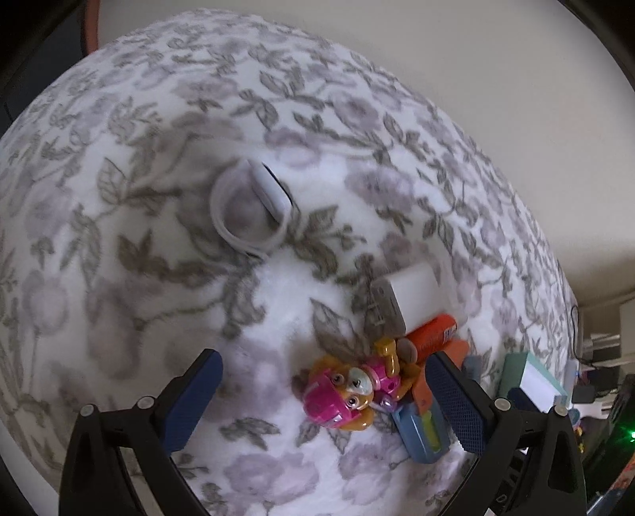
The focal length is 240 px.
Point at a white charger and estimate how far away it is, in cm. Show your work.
Pixel: (408, 298)
Endpoints: (396, 271), (418, 327)
Size in the image = √((418 - 396)² + (327 - 271)²) = 60 px
Actual size ≈ 3.9 cm
Depth = focal length · actual size / size in the image = 240 · 3.9 / 60 = 15.6 cm
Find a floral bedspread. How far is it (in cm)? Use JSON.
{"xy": [120, 278], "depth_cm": 11.3}
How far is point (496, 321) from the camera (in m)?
0.217
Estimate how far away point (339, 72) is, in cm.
23.8
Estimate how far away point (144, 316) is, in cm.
11.5
